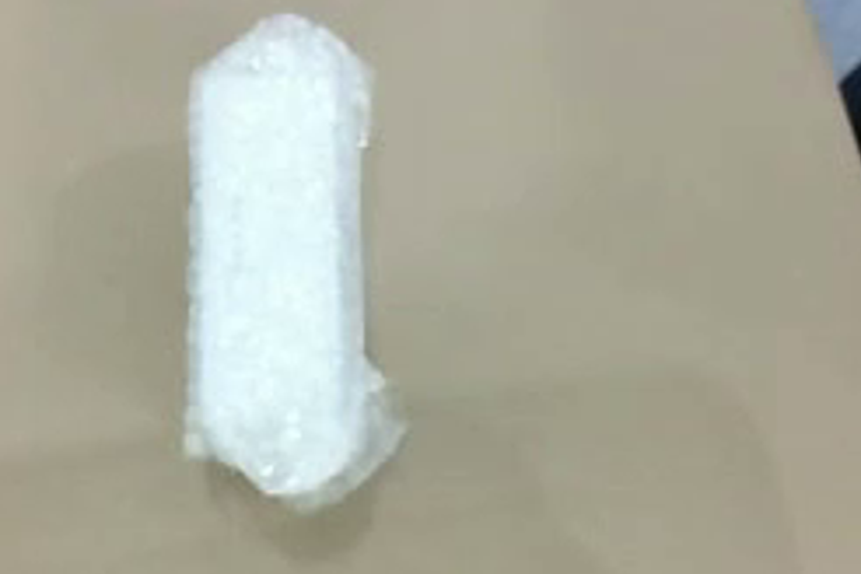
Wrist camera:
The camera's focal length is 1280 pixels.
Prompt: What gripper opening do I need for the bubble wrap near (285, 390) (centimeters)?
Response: 5.8

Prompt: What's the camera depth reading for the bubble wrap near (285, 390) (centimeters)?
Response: 41.4

